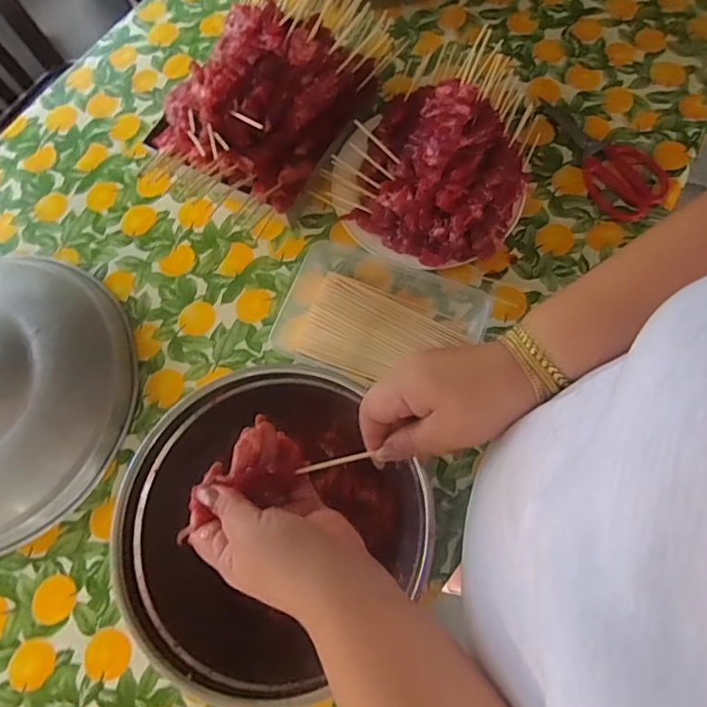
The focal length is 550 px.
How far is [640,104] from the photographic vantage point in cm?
74.9

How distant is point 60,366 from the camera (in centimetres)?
65.3

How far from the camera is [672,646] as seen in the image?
178 mm

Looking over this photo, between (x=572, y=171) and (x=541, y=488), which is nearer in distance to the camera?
(x=541, y=488)

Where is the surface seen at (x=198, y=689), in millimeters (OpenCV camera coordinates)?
(-120, 261, 456)

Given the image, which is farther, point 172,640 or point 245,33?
point 245,33

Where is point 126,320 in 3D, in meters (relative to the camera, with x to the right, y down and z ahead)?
(-0.288, -0.045, 0.712)

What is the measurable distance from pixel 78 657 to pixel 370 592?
431 mm

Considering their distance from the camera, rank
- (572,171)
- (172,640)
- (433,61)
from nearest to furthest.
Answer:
(172,640) → (572,171) → (433,61)

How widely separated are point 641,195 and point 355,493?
53.8 centimetres

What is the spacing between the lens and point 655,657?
181 mm

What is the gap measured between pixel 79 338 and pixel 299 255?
0.283 metres

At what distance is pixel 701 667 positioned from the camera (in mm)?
170

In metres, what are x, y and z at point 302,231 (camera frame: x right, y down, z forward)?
(-0.067, -0.166, 0.729)

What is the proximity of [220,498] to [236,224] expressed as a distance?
44.3 cm

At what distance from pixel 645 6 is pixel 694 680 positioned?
0.973 meters

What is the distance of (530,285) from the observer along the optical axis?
2.244 ft

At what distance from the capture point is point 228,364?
0.687 metres

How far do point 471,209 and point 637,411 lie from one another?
45.5 cm

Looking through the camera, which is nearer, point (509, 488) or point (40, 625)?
point (509, 488)

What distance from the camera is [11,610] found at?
0.628m

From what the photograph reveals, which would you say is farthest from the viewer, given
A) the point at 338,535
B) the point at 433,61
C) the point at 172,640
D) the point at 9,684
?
the point at 433,61

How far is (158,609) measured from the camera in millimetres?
512
